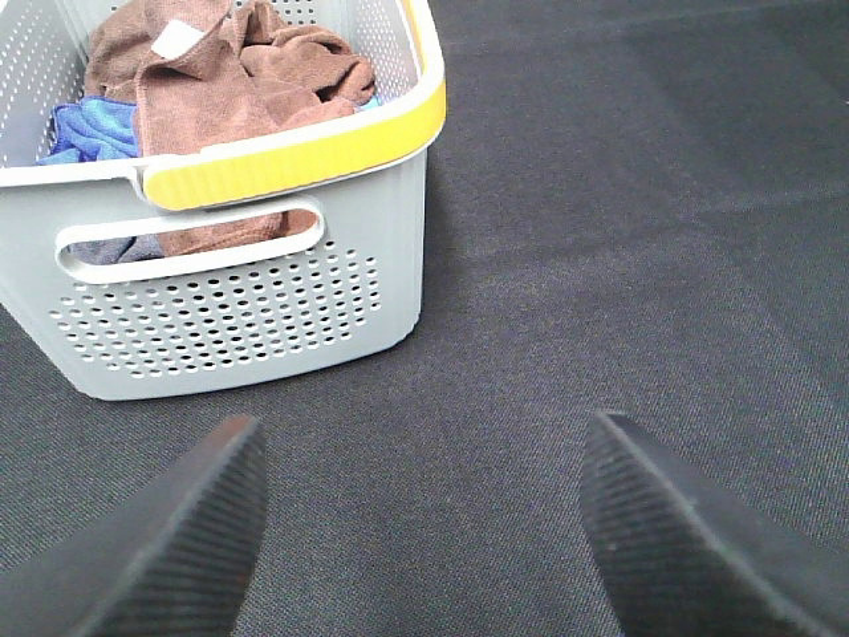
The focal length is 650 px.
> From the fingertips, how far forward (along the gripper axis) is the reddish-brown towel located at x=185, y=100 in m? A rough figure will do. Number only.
0.36
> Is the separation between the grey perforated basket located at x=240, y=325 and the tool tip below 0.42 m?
Yes.
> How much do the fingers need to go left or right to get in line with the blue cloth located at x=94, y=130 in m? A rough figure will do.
0.22 to the left
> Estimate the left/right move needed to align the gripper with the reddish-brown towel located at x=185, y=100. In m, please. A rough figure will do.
0.16 to the left
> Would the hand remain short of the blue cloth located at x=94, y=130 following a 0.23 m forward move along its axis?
Yes.
